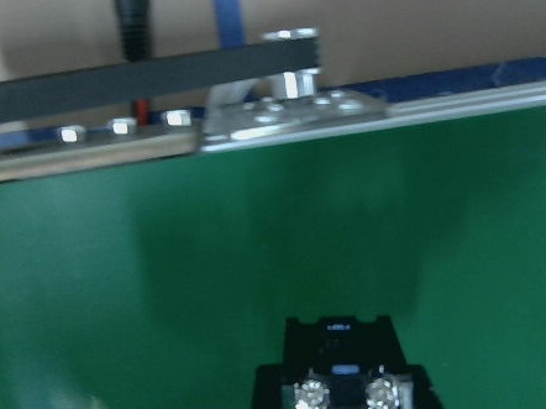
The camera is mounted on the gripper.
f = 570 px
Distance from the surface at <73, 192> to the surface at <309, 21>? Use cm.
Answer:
11.3
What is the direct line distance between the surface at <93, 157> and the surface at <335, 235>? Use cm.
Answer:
7.1
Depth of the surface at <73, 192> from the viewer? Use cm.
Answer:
15.7
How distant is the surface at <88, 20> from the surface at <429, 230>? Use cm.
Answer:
14.2
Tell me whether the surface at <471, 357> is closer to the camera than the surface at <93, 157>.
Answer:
No
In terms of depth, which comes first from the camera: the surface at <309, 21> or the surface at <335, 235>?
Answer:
surface at <335, 235>
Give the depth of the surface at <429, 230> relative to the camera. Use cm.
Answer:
17.0
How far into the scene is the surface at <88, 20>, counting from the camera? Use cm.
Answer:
21.0
